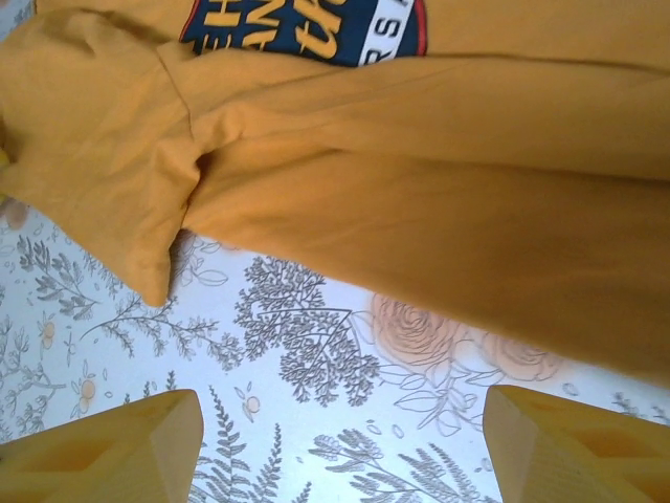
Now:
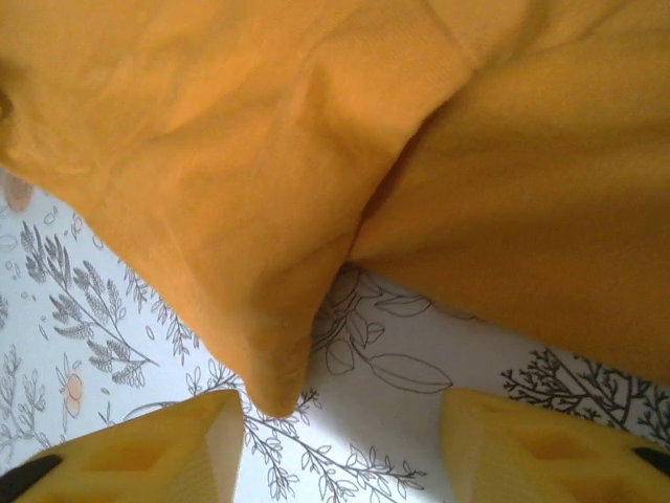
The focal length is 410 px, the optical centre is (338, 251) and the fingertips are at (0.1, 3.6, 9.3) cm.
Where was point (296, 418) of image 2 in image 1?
[167, 312]
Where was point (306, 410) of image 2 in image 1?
[172, 306]
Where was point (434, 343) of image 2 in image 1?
[221, 262]
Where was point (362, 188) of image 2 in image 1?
[181, 194]
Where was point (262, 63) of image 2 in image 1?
[148, 143]
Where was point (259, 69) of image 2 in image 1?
[147, 149]
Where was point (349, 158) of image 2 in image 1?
[174, 183]
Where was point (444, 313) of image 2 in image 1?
[225, 249]
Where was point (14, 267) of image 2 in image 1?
[11, 265]
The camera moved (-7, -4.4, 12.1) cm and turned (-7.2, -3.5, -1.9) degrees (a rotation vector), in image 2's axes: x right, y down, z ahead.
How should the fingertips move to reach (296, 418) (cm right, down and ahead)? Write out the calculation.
Same point in image 1: (167, 312)
Lens distortion: small
Without the rotation = (167, 312) rotated by (7.2, 3.5, 1.9) degrees = (196, 254)
Parallax in y = 254 − 418 = -164 px
Pixels from centre = 254 − 251 = 3 px
Depth = (focal length × move down − pixels from centre × move ahead) / parallax = (410 × (-4.4) − 3 × 12.1) / (-164) = (-1804 − 36.3) / (-164) = -1840.3 / (-164) = 11.2 cm
Right of the camera = (x − centre x) × depth / focal length = (296 − 338) × 11.2 / 410 = -1.1 cm
Down from the camera = (y − centre y) × depth / focal length = (418 − 251) × 11.2 / 410 = 4.6 cm
Offset = (right, down, depth) − fingertips = (-1.1, 4.6, 11.2) − (0.1, 3.6, 9.3) = (-1.2, 1.0, 1.9) cm
If I closed now, would that point be between the fingertips? maybe
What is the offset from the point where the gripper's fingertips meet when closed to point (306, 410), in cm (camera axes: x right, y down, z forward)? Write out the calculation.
Same point in image 1: (172, 306)
Lens distortion: small
Without the rotation = (172, 306) rotated by (7.2, 3.5, 1.9) degrees = (201, 249)
Parallax in y = 249 − 410 = -161 px
Pixels from centre = 249 − 251 = -2 px
Depth = (focal length × move down − pixels from centre × move ahead) / parallax = (410 × (-4.4) − (-2) × 12.1) / (-161) = (-1804 − (-24.2)) / (-161) = -1779.8 / (-161) = 11.1 cm
Right of the camera = (x − centre x) × depth / focal length = (306 − 338) × 11.1 / 410 = -0.9 cm
Down from the camera = (y − centre y) × depth / focal length = (410 − 251) × 11.1 / 410 = 4.3 cm
Offset = (right, down, depth) − fingertips = (-0.9, 4.3, 11.1) − (0.1, 3.6, 9.3) = (-1.0, 0.7, 1.8) cm
If I closed now, would that point be between the fingertips? maybe
